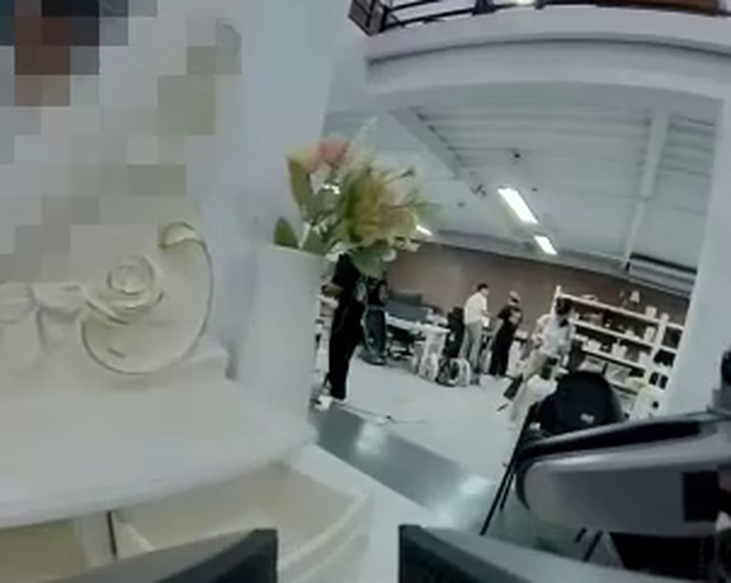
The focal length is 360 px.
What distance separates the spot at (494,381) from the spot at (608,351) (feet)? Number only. 5.0
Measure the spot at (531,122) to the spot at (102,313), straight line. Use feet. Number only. 10.9
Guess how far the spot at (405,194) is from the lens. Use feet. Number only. 1.1
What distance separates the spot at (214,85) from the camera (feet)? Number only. 0.9
